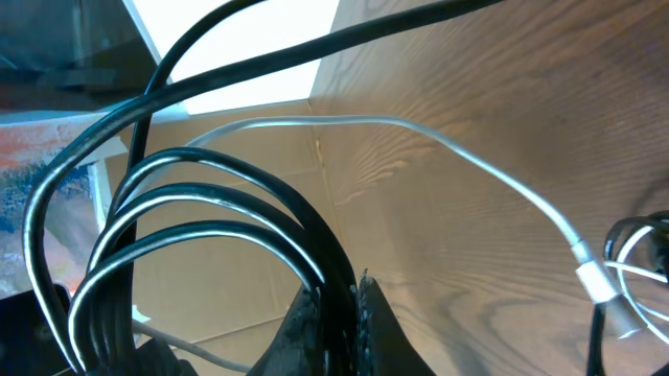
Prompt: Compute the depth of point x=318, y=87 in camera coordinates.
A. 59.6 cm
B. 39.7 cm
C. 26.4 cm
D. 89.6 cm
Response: D. 89.6 cm

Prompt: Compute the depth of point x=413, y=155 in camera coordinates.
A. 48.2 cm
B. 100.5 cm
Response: A. 48.2 cm

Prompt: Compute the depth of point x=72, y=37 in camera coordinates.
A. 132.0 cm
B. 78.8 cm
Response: B. 78.8 cm

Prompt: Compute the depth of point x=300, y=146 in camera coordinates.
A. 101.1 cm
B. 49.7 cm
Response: A. 101.1 cm

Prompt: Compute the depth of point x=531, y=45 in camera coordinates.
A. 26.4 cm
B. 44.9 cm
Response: A. 26.4 cm

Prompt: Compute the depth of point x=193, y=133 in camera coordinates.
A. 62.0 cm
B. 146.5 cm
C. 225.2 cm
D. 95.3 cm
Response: D. 95.3 cm

